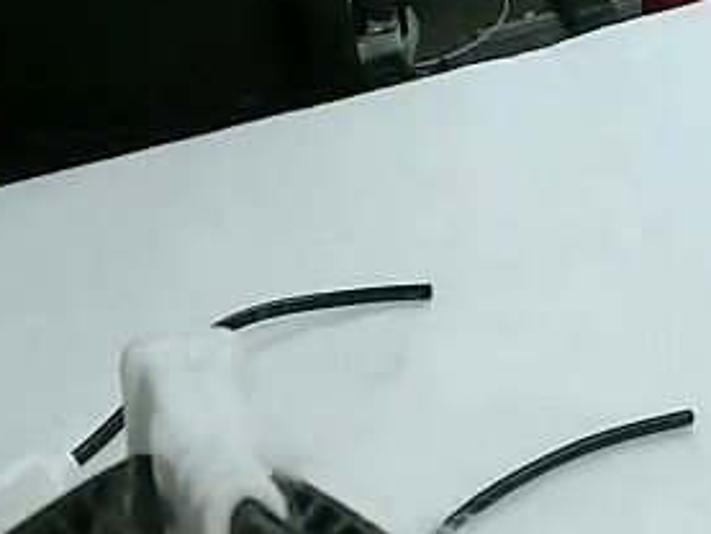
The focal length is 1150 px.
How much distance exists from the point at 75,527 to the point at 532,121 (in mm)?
324

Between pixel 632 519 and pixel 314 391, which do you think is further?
pixel 314 391

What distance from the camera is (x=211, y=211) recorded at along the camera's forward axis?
1.358ft

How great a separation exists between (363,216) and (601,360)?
104mm

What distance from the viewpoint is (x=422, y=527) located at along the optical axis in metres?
0.293

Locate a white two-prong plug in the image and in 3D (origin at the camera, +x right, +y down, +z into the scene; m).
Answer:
(188, 412), at (-0.019, 0.016, 0.128)

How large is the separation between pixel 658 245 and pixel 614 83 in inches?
3.51

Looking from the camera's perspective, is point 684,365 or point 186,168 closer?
point 684,365

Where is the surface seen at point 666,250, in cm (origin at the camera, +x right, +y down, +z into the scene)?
(9.2, -0.5, 35.4)

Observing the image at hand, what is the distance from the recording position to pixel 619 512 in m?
0.287

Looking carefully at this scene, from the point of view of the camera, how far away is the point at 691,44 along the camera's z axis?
17.03 inches

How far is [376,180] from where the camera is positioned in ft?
1.342

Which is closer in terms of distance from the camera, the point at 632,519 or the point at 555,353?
the point at 632,519

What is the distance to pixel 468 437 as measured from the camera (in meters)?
0.313

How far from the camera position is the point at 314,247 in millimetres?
387

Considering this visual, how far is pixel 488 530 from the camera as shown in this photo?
0.948ft

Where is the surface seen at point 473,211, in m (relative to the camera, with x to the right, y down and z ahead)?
(0.038, -0.018, 0.385)

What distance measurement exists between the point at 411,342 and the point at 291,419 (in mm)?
44
